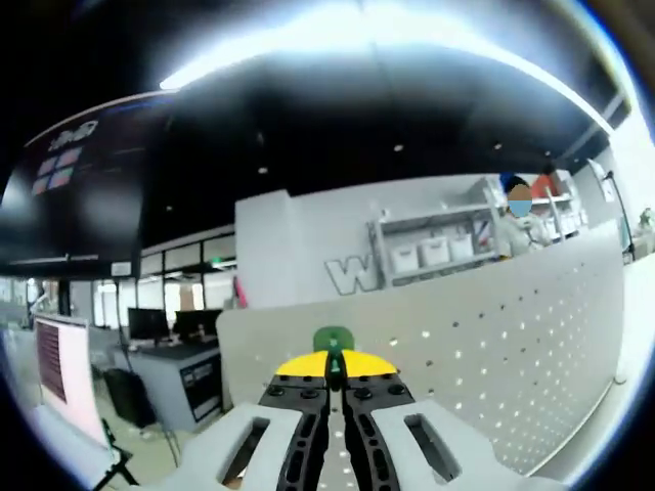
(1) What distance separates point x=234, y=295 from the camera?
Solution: Roughly 237 centimetres.
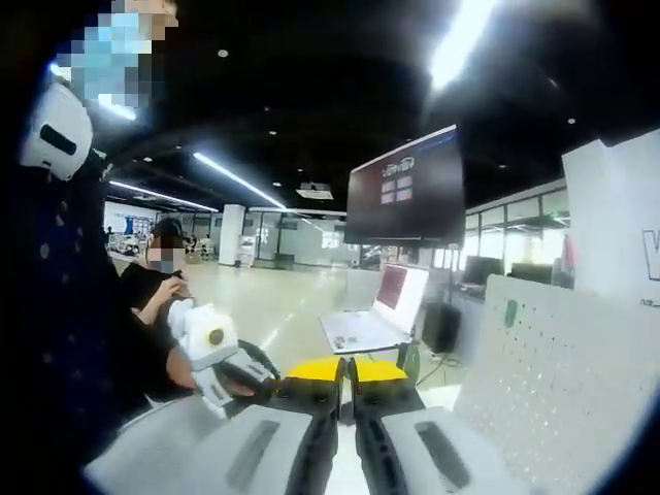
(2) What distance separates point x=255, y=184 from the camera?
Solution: Roughly 473 centimetres.
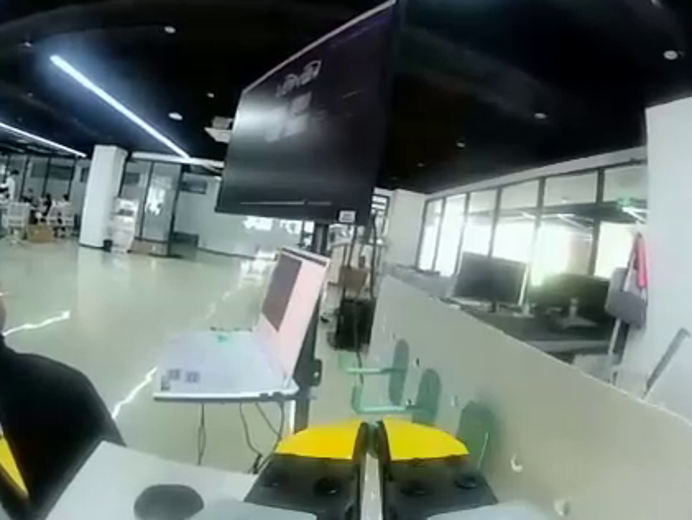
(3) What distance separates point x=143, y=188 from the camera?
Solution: Roughly 541 centimetres.
